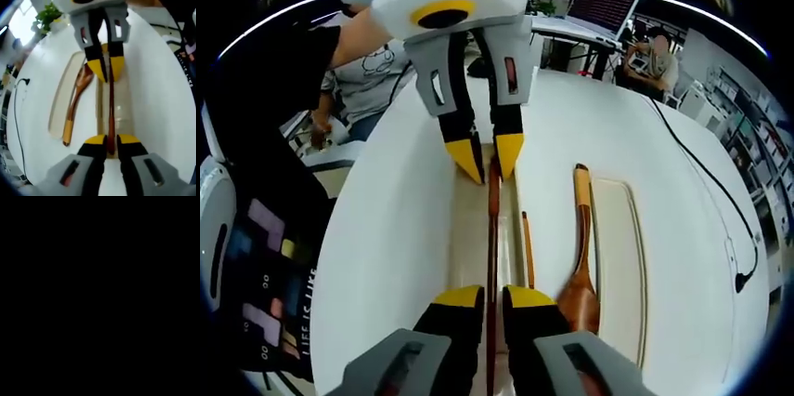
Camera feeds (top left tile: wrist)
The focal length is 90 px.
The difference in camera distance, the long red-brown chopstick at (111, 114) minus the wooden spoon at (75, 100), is -3.4 cm.
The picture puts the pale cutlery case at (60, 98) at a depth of 19.3 cm.
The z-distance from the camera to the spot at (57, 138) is 15.8 cm.
